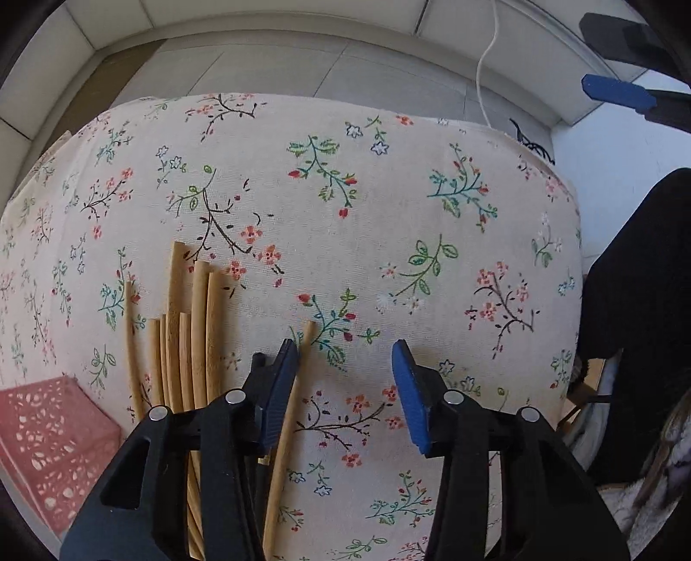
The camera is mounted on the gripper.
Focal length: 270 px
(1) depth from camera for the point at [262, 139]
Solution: Its depth is about 13.4 cm.
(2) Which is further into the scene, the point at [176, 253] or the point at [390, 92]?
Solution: My answer is the point at [390, 92].
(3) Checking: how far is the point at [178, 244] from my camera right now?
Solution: Somewhere near 12.2 cm.
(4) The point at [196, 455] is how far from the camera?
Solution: It's roughly 11.1 cm from the lens.
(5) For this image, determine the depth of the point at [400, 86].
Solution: Maybe 44.0 cm.
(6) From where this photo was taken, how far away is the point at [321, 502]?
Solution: I'd estimate 12.0 cm.
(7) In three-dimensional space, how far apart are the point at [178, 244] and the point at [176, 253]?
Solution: Estimated: 0.5 cm.
